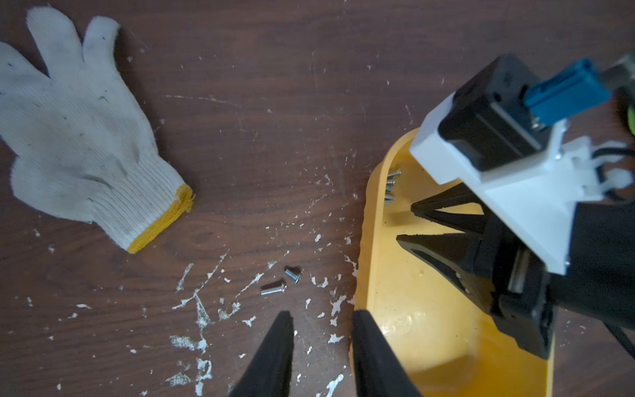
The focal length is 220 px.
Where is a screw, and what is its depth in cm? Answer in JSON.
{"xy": [278, 288], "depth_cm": 21.0}
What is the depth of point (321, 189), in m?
0.23
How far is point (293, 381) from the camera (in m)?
0.21
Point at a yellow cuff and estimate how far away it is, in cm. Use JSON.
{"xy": [184, 200], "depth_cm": 19.8}
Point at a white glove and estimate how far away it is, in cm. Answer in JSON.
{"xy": [91, 172], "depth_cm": 18.6}
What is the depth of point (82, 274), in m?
0.19
